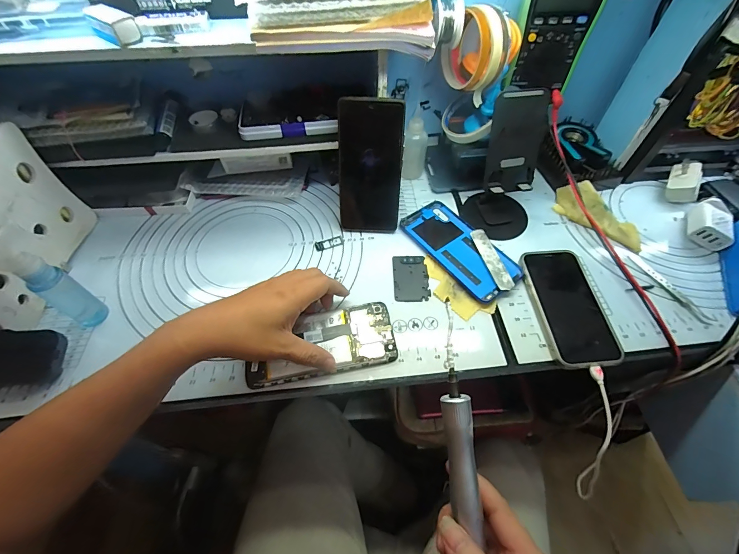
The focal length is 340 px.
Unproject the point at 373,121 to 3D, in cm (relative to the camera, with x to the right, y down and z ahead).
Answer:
(0.6, -17.8, 39.1)

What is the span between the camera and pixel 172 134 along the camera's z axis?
431mm

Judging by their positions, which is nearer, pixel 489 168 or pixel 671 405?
pixel 489 168

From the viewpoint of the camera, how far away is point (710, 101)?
13.91 inches

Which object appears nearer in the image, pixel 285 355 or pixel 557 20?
pixel 285 355

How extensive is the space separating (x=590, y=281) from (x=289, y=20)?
43.5cm

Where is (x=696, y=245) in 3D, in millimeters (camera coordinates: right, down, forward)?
(447, -43, 456)

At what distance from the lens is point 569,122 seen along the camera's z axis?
512mm

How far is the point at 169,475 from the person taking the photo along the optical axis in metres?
0.694

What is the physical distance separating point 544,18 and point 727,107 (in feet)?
0.701

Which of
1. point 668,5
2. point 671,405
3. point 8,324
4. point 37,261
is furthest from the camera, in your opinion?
point 671,405

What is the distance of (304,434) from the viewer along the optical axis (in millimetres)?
600

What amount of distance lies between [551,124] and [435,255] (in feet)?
0.814

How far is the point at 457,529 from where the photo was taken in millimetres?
245

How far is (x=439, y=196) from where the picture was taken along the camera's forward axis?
1.659 ft

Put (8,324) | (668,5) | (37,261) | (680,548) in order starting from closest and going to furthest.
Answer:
(37,261), (8,324), (668,5), (680,548)

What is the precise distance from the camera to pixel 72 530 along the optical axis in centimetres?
49.1

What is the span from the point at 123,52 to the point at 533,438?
904 millimetres

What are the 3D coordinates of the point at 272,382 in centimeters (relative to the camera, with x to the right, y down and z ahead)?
(-9.9, 10.9, 35.4)

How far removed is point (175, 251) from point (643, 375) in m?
0.665

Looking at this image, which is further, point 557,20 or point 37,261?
point 557,20

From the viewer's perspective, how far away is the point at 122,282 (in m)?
0.425

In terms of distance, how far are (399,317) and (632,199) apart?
409mm
